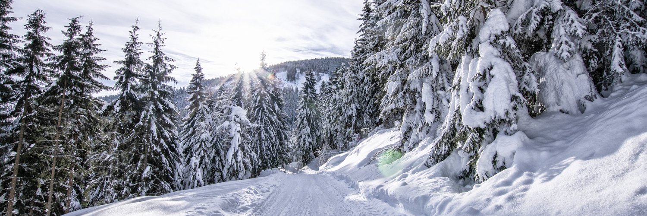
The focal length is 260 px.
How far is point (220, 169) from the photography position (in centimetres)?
2212

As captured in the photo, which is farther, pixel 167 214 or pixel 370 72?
pixel 370 72

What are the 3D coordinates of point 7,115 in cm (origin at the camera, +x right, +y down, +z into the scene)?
(-1480, 33, 1234)

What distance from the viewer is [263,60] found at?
1238 inches

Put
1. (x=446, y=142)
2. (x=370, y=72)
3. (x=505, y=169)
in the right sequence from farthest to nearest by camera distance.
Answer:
(x=370, y=72) → (x=446, y=142) → (x=505, y=169)

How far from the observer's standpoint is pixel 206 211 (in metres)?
6.59

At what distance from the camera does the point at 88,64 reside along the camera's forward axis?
1415 centimetres

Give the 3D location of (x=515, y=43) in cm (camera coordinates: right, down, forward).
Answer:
(489, -163, 669)

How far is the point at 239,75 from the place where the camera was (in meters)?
30.8

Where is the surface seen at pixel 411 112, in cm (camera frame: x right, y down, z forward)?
(401, 23, 1196)

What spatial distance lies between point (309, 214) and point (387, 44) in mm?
9005

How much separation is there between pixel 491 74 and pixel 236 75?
28.6m

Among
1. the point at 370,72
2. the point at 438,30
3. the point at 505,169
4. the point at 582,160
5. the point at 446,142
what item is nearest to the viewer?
the point at 582,160

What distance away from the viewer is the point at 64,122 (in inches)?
531

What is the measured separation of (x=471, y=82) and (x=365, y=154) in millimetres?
11023

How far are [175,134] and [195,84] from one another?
707 cm

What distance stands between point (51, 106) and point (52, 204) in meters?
5.05

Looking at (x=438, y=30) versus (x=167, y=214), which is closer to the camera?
(x=167, y=214)

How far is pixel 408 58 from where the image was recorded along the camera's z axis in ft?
40.4

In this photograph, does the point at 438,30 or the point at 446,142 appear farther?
the point at 438,30

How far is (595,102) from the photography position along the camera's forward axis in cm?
621

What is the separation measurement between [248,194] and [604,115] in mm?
10012

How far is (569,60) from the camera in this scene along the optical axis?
6461mm
